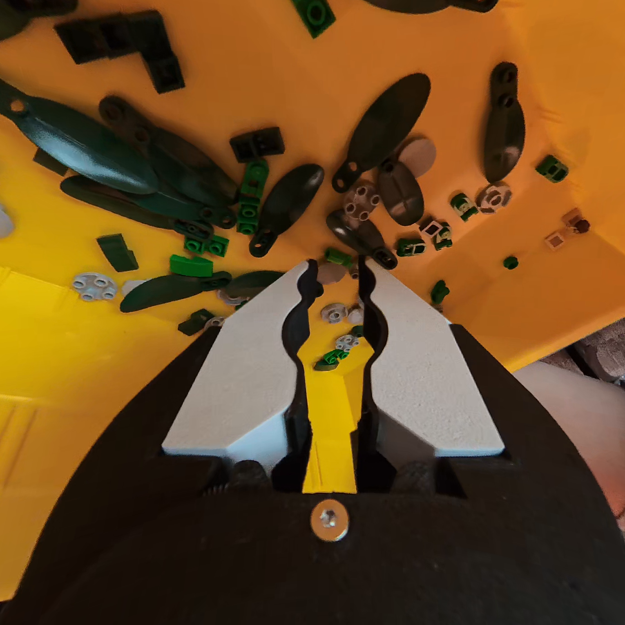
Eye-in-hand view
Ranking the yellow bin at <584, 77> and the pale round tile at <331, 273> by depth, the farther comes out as the pale round tile.
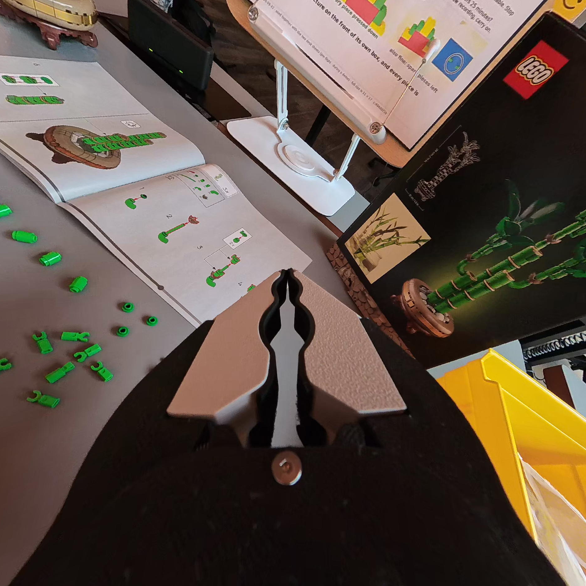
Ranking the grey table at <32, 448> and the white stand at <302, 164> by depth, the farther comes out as the white stand.
